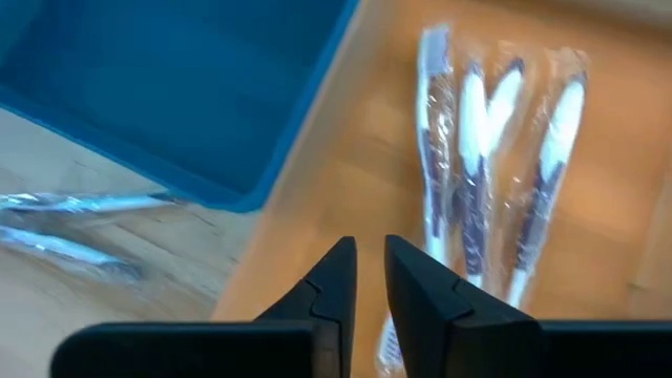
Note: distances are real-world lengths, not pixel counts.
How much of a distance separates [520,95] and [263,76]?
0.508ft

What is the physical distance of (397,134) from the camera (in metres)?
0.201

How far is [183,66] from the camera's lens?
22.2 cm

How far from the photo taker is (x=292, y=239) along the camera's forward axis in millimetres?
194

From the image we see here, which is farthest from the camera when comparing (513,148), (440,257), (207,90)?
(207,90)

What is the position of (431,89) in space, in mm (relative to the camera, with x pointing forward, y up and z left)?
(194, 57, -50)

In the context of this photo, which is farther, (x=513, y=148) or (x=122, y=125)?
(x=122, y=125)

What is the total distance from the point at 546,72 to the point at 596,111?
0.117 ft

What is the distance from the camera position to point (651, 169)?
18.5 cm

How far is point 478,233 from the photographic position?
0.545 feet

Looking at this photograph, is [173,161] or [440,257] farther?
[173,161]

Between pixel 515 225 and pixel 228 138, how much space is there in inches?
6.82

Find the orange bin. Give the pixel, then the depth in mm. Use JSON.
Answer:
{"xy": [600, 226], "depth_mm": 182}

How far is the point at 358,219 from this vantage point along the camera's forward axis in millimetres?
193

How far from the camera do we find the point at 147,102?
22.0 cm

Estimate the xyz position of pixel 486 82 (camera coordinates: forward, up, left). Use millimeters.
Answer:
(200, 63, -85)

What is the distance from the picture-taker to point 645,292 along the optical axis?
173mm

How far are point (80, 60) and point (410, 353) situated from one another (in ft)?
0.912
